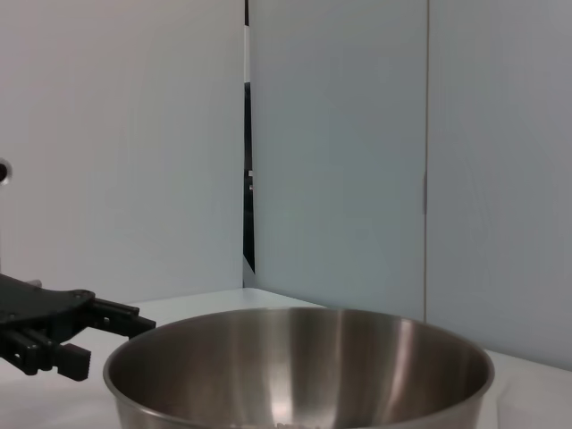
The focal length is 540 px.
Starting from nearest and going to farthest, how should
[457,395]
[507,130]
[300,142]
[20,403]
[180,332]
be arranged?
[457,395]
[180,332]
[20,403]
[507,130]
[300,142]

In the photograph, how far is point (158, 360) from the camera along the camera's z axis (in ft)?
1.218

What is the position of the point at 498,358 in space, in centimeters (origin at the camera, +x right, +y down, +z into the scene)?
(23.3, 16.2, 61.6)

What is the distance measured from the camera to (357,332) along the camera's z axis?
42.2 centimetres

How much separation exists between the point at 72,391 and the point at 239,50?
675 millimetres

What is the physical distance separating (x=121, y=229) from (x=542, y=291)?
62.1cm

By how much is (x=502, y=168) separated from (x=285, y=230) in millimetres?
430

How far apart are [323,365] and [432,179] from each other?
356 mm

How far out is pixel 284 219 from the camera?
3.139 feet

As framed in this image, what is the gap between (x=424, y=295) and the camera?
723mm

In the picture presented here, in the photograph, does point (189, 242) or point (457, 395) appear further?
point (189, 242)

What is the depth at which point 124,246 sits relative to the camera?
2.911ft

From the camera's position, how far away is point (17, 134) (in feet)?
2.527

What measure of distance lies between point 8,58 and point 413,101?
55.6 cm

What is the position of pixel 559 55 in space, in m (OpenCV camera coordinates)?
(0.271, -0.162, 0.555)

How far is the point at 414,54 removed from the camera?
2.314 feet

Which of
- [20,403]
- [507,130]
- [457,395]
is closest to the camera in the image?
[457,395]

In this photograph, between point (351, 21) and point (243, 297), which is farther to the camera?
point (243, 297)

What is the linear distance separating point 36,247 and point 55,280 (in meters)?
0.059

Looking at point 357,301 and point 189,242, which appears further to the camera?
point 189,242

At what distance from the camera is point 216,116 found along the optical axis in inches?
38.18

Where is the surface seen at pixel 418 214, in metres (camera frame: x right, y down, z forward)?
(0.168, -0.001, 0.720)

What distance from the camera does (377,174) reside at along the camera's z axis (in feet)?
2.538
